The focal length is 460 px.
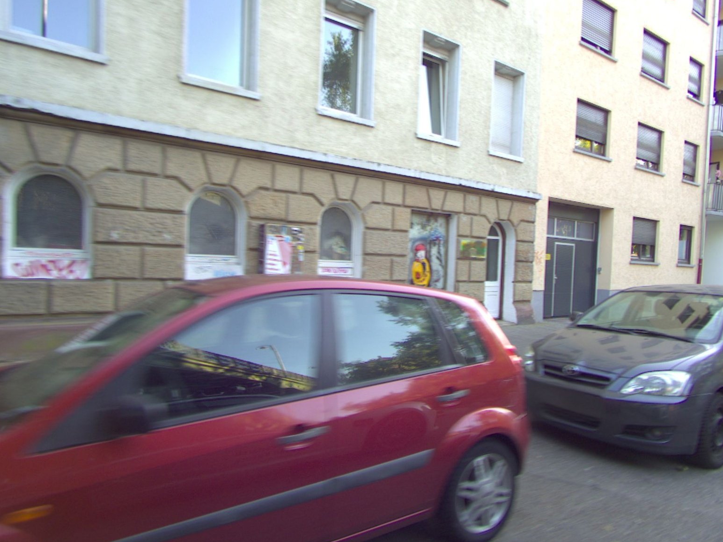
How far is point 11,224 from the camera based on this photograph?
5700 mm

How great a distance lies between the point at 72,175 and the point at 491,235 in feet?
28.8

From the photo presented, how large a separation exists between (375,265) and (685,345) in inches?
210

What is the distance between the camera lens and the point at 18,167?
561cm

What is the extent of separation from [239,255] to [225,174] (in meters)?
1.22

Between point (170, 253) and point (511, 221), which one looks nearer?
point (170, 253)

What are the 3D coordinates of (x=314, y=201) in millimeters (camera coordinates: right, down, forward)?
(-818, -1152, 7923)

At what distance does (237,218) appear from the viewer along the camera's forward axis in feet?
24.2

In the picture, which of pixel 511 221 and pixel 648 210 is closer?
pixel 511 221

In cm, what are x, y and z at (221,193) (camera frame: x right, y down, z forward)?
(-221, -118, 723)

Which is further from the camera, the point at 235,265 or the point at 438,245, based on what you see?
the point at 438,245

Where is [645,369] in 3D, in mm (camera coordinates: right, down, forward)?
(2308, 764, 3812)

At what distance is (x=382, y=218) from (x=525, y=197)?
438 centimetres

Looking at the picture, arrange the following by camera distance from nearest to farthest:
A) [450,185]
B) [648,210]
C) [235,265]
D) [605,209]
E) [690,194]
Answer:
[235,265] → [450,185] → [605,209] → [648,210] → [690,194]

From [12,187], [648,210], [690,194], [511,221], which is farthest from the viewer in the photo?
[690,194]

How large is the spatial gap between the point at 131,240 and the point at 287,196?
2.49 meters

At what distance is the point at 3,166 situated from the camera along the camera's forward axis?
5.44 meters

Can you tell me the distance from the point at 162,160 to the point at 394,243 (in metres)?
4.36

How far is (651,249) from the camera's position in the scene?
15277 millimetres

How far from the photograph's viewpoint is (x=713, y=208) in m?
17.3

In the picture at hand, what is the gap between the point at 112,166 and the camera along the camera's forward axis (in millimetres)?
6100

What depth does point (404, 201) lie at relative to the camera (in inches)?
356

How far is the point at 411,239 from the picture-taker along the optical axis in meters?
9.59
